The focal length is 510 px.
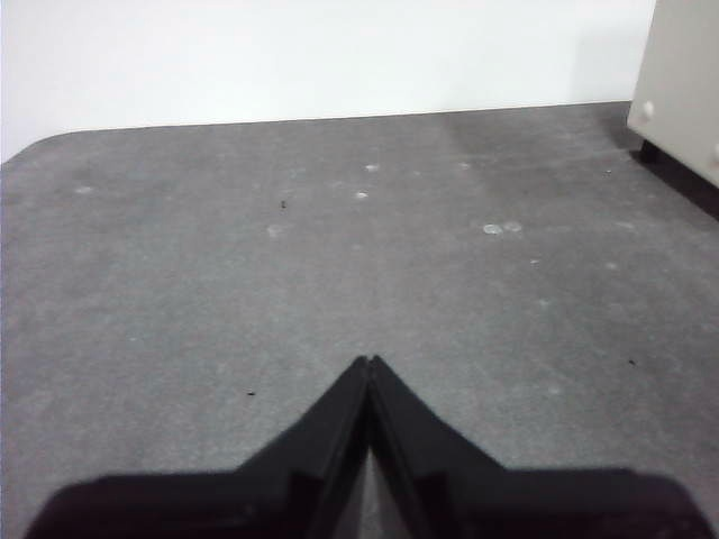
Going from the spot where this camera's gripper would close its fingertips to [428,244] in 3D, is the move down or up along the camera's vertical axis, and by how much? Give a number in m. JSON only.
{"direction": "up", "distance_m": 0.051}

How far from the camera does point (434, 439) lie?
0.09 meters

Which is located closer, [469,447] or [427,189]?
[469,447]

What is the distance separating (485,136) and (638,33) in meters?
0.27

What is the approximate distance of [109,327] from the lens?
336 mm

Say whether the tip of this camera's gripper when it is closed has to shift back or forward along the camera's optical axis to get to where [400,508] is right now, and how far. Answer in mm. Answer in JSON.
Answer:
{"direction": "back", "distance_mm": 39}

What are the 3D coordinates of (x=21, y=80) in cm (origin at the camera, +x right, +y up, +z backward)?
(-44.4, 24.4, -65.4)

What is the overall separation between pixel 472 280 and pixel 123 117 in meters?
0.56

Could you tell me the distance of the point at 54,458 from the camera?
0.25 m

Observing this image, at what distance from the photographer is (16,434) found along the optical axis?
26.5 centimetres

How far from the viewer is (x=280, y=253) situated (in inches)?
16.15

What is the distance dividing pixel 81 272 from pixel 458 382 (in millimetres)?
297

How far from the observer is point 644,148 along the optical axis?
543mm

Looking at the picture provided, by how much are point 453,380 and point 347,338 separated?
2.82 inches

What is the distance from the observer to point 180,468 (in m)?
0.24

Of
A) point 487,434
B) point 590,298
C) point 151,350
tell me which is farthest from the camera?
point 590,298

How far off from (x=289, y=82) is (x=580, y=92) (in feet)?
1.33

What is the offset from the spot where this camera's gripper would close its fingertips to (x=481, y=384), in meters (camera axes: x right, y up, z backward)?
(0.062, -0.034, -0.162)

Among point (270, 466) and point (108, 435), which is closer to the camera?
point (270, 466)

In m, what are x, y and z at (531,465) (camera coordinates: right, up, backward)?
(0.077, -0.092, -0.242)

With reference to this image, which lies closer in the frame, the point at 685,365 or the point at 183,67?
the point at 685,365

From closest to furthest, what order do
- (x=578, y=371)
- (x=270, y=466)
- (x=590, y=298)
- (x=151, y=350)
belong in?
(x=270, y=466)
(x=578, y=371)
(x=151, y=350)
(x=590, y=298)

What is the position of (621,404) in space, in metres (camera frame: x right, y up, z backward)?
(0.134, -0.071, -0.270)

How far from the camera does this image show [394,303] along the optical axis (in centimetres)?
34.9

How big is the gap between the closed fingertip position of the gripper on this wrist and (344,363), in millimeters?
181

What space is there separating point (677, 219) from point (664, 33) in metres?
0.19

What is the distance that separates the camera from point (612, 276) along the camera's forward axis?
369 millimetres
